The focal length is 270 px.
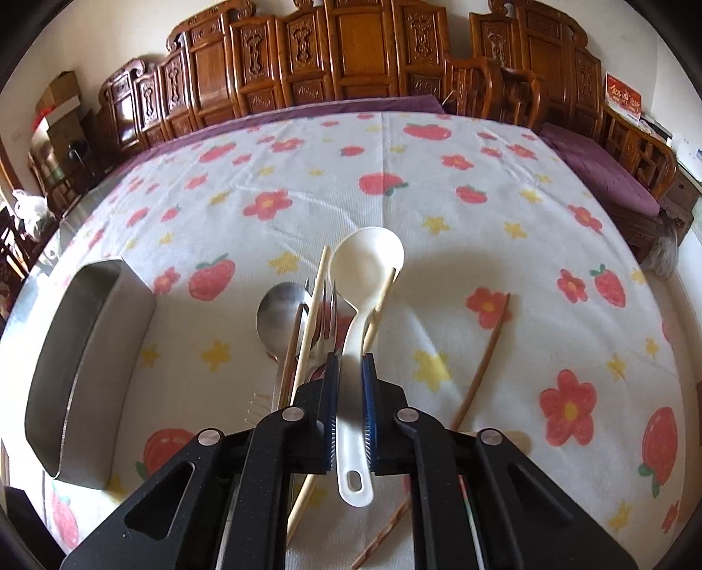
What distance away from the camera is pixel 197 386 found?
6.40 inches

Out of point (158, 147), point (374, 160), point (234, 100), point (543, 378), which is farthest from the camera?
point (158, 147)

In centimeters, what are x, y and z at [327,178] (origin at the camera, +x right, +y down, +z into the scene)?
(-2.5, -13.7, 29.4)

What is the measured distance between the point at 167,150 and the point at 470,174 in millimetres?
1284

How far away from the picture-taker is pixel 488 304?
0.583ft

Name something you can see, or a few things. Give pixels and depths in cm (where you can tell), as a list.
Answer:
- strawberry tablecloth [439,197]: 25.4 cm
- metal spoon [281,316]: 17.2 cm
- brown chopstick [485,355]: 15.6 cm
- fork [325,316]: 17.0 cm
- tray [88,351]

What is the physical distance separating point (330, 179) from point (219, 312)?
0.634ft

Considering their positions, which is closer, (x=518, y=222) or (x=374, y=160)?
(x=518, y=222)

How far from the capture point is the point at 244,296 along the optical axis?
204 mm

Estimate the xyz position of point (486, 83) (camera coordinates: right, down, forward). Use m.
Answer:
(0.307, -0.476, 0.406)

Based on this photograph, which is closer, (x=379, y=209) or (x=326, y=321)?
(x=326, y=321)

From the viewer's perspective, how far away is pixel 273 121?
32.14 inches

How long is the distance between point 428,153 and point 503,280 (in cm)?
21.9

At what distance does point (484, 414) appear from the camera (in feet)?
0.443

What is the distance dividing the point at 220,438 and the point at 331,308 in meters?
0.118

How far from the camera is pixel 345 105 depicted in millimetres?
819

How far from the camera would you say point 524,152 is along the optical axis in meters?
0.322

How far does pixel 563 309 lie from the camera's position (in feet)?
0.545
